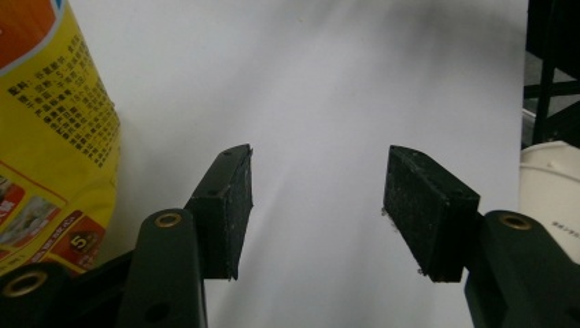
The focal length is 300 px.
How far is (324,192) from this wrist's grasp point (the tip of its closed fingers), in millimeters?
75

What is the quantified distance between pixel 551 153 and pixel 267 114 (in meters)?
0.228

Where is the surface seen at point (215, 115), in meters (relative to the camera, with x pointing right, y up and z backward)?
(-0.047, 0.031, -0.188)

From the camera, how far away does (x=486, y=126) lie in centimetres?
23.7

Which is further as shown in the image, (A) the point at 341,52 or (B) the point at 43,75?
(A) the point at 341,52

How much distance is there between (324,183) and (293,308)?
73 millimetres

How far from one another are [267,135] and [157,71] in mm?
83

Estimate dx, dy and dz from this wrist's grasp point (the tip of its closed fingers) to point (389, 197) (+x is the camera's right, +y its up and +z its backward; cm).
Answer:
(2.8, -1.1, -0.1)

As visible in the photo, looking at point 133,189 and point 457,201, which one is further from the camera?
point 133,189

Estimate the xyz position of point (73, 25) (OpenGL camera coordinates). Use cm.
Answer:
(-6.2, 4.0, -8.4)

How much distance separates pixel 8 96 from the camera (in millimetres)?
74

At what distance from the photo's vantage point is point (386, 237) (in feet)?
0.594

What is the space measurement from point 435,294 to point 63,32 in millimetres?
208

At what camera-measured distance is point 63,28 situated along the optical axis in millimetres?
80

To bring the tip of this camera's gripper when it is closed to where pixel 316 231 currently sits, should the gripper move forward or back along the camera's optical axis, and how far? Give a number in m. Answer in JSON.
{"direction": "forward", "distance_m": 0.061}

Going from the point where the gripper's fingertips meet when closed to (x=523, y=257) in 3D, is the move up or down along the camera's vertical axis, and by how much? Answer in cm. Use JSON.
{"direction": "down", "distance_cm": 1.7}

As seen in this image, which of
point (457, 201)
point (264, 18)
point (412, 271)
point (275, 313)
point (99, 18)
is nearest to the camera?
point (457, 201)

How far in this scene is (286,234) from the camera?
0.553 ft

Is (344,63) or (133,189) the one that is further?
(344,63)

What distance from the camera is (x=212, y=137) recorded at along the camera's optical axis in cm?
18.2

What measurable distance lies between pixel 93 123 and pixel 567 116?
1.571 meters

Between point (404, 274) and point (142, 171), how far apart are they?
6.35 inches

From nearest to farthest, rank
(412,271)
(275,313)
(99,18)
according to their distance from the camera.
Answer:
(275,313) < (412,271) < (99,18)

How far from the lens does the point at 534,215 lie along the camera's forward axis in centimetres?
21.6

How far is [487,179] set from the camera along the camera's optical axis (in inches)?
8.52

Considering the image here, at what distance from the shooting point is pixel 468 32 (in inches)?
11.01

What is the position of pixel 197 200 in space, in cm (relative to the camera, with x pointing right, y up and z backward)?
(-2.2, -0.9, -7.1)
